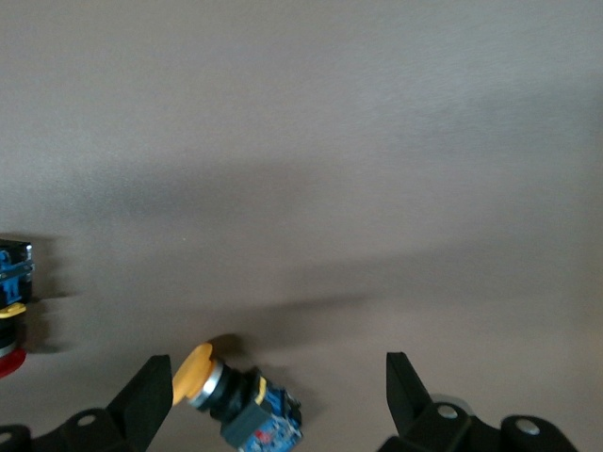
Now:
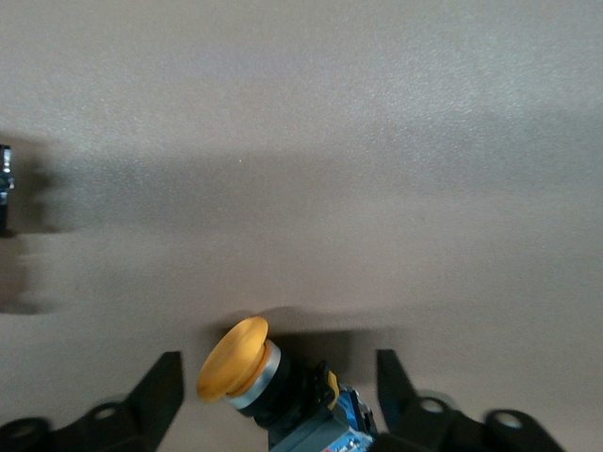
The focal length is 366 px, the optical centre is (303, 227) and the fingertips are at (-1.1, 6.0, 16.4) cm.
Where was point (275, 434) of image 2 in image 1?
[223, 424]
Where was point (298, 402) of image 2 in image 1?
[236, 400]
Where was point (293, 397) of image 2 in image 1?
[232, 397]
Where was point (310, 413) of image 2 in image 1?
[245, 407]
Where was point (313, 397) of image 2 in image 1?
[248, 396]
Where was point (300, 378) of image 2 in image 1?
[237, 383]
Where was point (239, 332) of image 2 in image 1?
[195, 354]
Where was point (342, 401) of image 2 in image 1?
[271, 397]
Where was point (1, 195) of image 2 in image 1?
[27, 275]
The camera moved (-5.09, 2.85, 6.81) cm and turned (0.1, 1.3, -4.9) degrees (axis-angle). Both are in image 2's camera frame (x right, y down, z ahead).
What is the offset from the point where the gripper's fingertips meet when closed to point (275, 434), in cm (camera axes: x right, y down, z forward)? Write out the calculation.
Match in image 1: (223, 424)
Lens distortion: small
Without the rotation = (223, 424) rotated by (-0.1, -1.3, 4.9) degrees = (197, 418)
Disparity in x = 197 - 275 = -78 px
Pixels from centre = 197 - 303 = -106 px
Depth = (focal length * move right - pixels from centre * move ahead) / disparity = (366 * (-5.09) - (-106) * 6.81) / (-78) = (-1862.94 - (-721.86)) / (-78) = -1141.08 / (-78) = 14.6 cm
Right of the camera = (x - centre x) * depth / focal length = (275 - 303) * 14.6 / 366 = -1.1 cm
Down from the camera = (y - centre y) * depth / focal length = (434 - 227) * 14.6 / 366 = 8.3 cm
From the fingertips = (right, down, depth) - fingertips = (-1.1, 8.3, 14.6) - (-1.1, 6.0, 16.4) = (0.0, 2.3, -1.8) cm
Would the fingertips close on that exact spot? no
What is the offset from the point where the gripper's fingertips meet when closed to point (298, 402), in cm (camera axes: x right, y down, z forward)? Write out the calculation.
Match in image 1: (236, 400)
Lens distortion: small
Without the rotation = (236, 400) rotated by (-0.1, -1.3, 4.9) degrees = (213, 395)
Disparity in x = 213 - 298 = -85 px
Pixels from centre = 213 - 303 = -90 px
Depth = (focal length * move right - pixels from centre * move ahead) / disparity = (366 * (-5.09) - (-90) * 6.81) / (-85) = (-1862.94 - (-612.9)) / (-85) = -1250.04 / (-85) = 14.7 cm
Right of the camera = (x - centre x) * depth / focal length = (298 - 303) * 14.7 / 366 = -0.2 cm
Down from the camera = (y - centre y) * depth / focal length = (402 - 227) * 14.7 / 366 = 7.0 cm
From the fingertips = (right, down, depth) - fingertips = (-0.2, 7.0, 14.7) - (-1.1, 6.0, 16.4) = (0.9, 1.0, -1.7) cm
Would the fingertips close on that exact spot? yes
